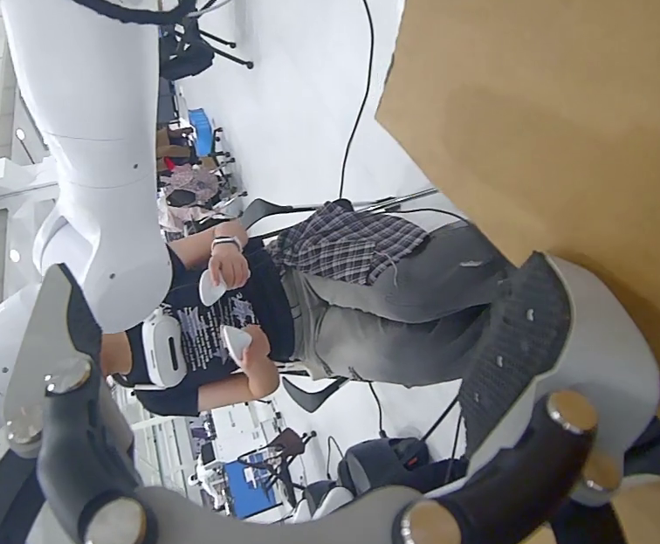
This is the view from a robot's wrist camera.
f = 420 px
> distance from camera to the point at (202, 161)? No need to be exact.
148 inches
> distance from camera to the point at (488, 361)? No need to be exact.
4 inches
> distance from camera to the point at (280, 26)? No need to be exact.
79 inches
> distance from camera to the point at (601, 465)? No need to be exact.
3 inches
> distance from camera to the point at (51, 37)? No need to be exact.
9 inches
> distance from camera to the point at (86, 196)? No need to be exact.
12 inches
